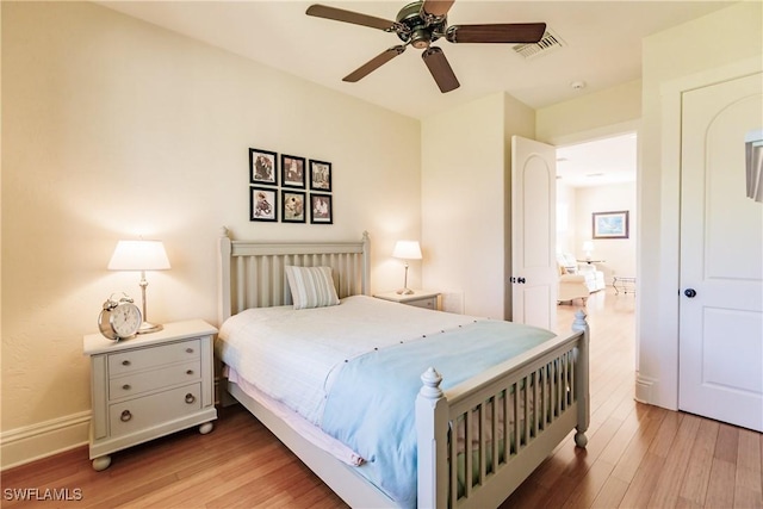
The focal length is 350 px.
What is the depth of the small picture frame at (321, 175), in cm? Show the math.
Endpoints: (320, 160), (320, 191)
Real span: about 29.4 cm
Span in the image = 191 - 160 = 31 px
Distance = focal length * real span / span in the image = 350 * 29.4 / 31 = 331.9 cm
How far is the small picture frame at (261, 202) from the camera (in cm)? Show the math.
Endpoints: (263, 187), (263, 221)
Real span: about 28.8 cm
Span in the image = 221 - 187 = 34 px
Distance = focal length * real span / span in the image = 350 * 28.8 / 34 = 296.5 cm
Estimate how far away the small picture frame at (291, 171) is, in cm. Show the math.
Endpoints: (293, 155), (293, 188)
Real span: about 29.4 cm
Span in the image = 188 - 155 = 33 px
Distance = focal length * real span / span in the image = 350 * 29.4 / 33 = 311.8 cm
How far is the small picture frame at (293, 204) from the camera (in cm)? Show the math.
Endpoints: (293, 190), (293, 223)
Real span: about 29.3 cm
Span in the image = 223 - 190 = 33 px
Distance = focal length * real span / span in the image = 350 * 29.3 / 33 = 310.8 cm
